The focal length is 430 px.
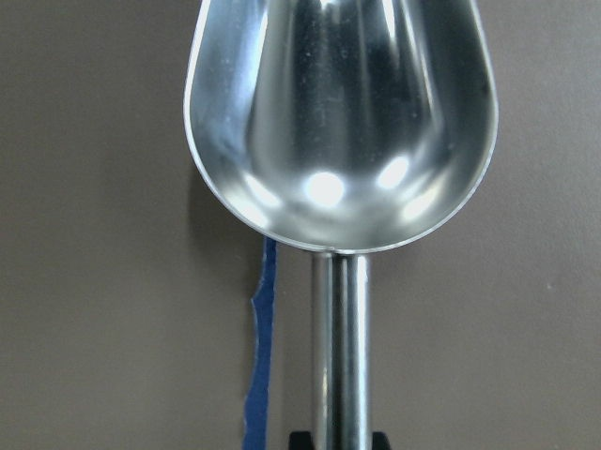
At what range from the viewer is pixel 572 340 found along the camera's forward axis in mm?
188

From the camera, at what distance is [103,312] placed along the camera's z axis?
18.2cm

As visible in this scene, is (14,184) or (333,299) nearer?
(333,299)

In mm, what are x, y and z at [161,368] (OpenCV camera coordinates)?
(-59, 61, 183)

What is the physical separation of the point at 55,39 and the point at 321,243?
0.14 metres

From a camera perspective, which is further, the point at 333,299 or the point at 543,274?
the point at 543,274

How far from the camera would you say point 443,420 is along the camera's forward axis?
0.19 metres

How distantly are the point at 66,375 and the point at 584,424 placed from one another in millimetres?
225

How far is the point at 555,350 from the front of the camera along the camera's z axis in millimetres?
188

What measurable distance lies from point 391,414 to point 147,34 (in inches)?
7.47

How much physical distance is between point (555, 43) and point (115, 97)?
0.607 feet

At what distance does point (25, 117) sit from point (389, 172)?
148 millimetres

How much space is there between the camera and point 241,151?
147 mm

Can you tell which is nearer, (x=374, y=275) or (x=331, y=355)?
(x=331, y=355)

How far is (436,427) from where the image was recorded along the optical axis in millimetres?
188

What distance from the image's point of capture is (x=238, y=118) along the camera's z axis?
14.7cm

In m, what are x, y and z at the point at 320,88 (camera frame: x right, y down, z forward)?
(0.007, -0.049, 0.156)

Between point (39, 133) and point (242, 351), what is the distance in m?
0.12

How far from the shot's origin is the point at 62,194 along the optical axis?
0.589ft

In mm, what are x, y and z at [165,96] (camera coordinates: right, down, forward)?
(-56, -53, 179)

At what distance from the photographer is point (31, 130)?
0.18 m
